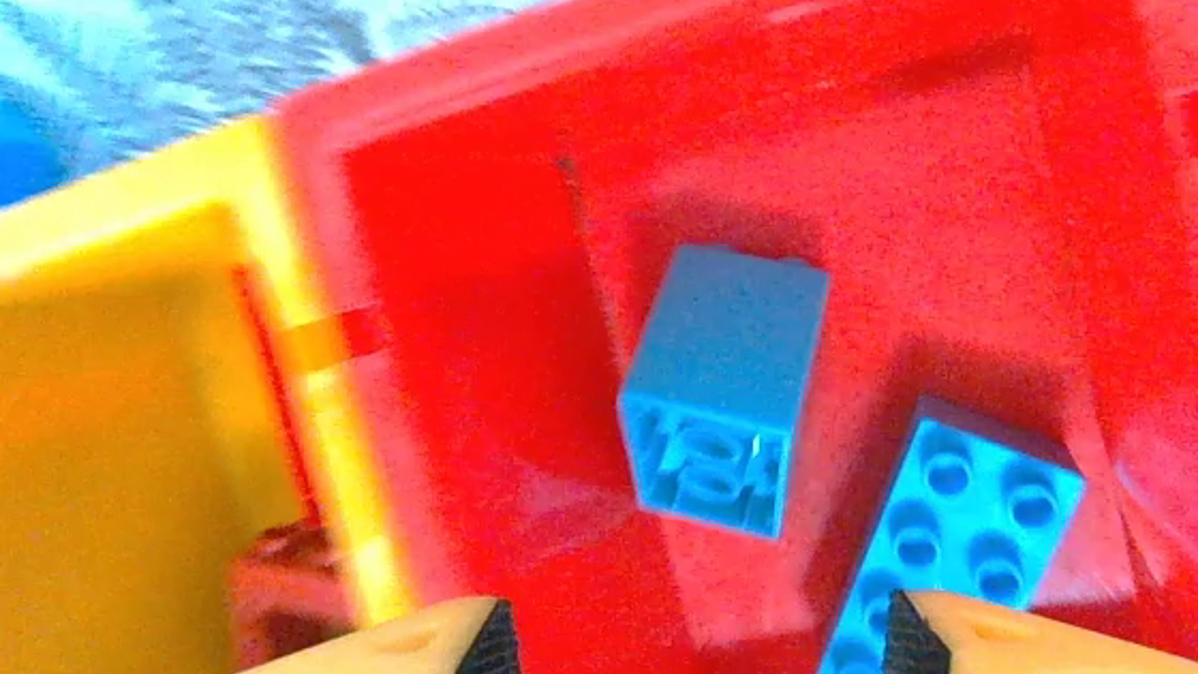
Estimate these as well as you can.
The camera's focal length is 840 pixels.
- Is the tilted brick at (730, 390) narrower than 6 cm or not? Answer yes or no.
= yes
- When the flat brick at (955, 540) is moved to the tilted brick at (730, 390), does it go right or left in the photo?
= left
- Regarding the picture, is the tilted brick at (730, 390) down or up from the flat brick at (955, 540)?
= up
